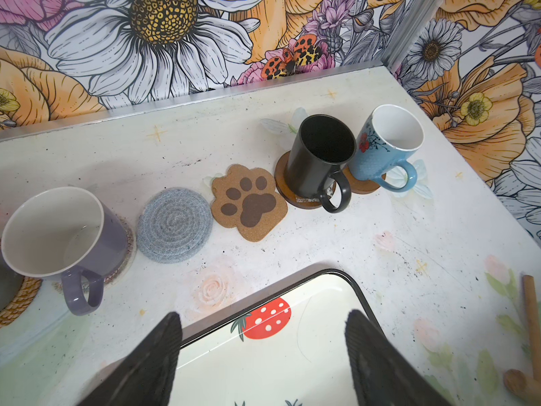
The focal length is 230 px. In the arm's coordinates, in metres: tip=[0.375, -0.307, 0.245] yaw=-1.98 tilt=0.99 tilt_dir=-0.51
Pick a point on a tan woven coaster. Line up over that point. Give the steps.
Tan woven coaster: pixel (6, 316)
Spot straight below the gripper: (238, 332)
Offset right in the picture ≈ -0.266 m
Offset up in the picture ≈ 0.018 m
Picture right, in the arm's axes = (cos(yaw), sin(yaw)) = (cos(-1.98), sin(-1.98)) = (-0.398, -0.917)
Picture up, in the arm's axes = (-sin(yaw), cos(yaw)) = (0.917, -0.398)
Move = offset right · picture right + offset up · picture up = -0.266 · (-0.398, -0.917) + 0.018 · (0.917, -0.398) = (0.122, 0.237) m
New position = tip + move = (0.375, -0.307) + (0.122, 0.237) = (0.497, -0.070) m
Length of the move = √(0.122² + 0.237²) = 0.267 m
Lined up already (within 0.02 m)? 0.267 ≥ 0.02, so no
